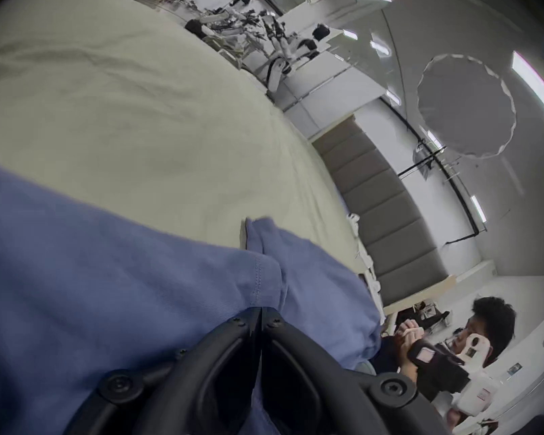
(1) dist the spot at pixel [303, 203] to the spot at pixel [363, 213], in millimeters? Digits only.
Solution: 694
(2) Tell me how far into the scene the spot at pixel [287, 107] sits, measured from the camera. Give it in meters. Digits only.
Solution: 3.192
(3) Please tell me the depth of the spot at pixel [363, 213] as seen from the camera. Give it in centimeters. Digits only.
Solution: 93.6
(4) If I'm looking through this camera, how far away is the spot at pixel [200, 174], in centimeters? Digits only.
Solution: 16.0
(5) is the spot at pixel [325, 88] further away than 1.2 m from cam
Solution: yes
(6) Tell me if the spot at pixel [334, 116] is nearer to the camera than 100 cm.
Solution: no
